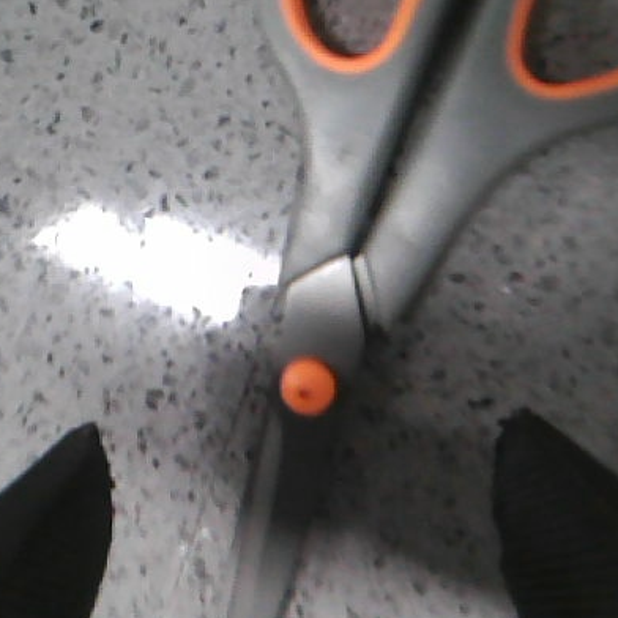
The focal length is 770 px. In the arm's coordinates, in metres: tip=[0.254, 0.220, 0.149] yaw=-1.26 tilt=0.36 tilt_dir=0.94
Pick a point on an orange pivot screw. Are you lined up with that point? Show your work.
Orange pivot screw: pixel (309, 380)
Spot straight below the gripper: (344, 431)
Error right in the image ≈ -0.006 m
Error up in the image ≈ 0.010 m
Image right, in the arm's axes = (cos(yaw), sin(yaw)) = (cos(-1.26), sin(-1.26)) = (0.306, -0.952)
Image up, in the arm's axes = (-sin(yaw), cos(yaw)) = (0.952, 0.306)
Move = error right × image right + error up × image up = -0.006 × (0.306, -0.952) + 0.010 × (0.952, 0.306) = (0.008, 0.009) m
Goal = tip + move = (0.254, 0.220) + (0.008, 0.009) = (0.262, 0.229) m
Distance to move = √(0.008² + 0.009²) = 0.012 m
Lined up (within 0.02 m)? 0.012 < 0.02, so yes
